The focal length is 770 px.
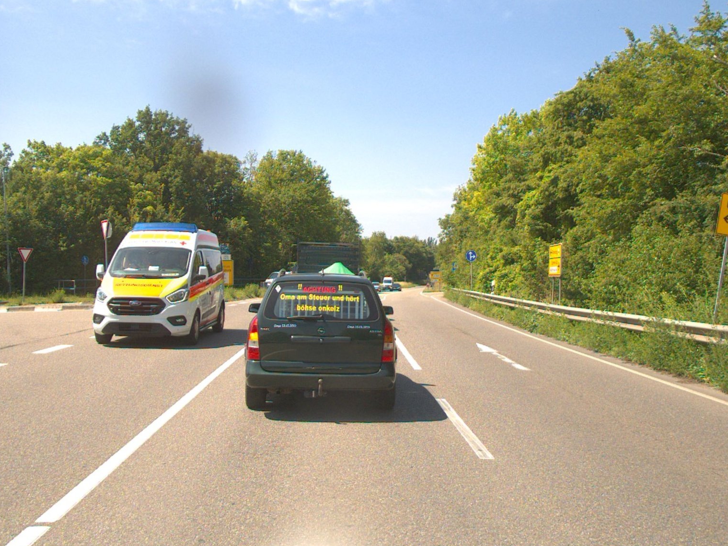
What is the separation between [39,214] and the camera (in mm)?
52415

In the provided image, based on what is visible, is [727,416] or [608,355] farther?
[608,355]

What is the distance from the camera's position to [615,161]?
22.2 m

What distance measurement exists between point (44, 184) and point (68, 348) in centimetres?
4295

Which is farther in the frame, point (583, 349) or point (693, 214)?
point (693, 214)

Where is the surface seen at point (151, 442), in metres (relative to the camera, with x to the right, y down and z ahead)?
(-1.85, 1.40, 6.70)

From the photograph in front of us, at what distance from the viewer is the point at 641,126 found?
2420 cm

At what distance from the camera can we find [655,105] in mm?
21160

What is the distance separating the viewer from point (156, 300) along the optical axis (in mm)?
15040

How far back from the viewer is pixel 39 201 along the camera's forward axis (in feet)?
172

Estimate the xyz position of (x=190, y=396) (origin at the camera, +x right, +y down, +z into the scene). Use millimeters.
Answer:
(-2040, 1388, 9099)

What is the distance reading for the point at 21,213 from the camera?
50.1 meters

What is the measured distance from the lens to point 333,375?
25.6 ft

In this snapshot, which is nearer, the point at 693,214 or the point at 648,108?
the point at 693,214

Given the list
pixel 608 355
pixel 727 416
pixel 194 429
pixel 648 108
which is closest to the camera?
pixel 194 429

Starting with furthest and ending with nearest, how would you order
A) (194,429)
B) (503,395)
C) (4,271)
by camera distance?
(4,271) → (503,395) → (194,429)

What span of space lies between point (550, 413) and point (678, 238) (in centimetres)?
1088

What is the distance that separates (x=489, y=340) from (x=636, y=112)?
27.9 ft

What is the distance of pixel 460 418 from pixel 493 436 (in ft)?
2.75

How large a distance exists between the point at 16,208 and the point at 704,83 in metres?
44.0

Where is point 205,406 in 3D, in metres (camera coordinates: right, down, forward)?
(-1.76, 1.41, 8.59)

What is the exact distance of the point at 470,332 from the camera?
20.4m

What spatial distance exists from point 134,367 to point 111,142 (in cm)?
5855
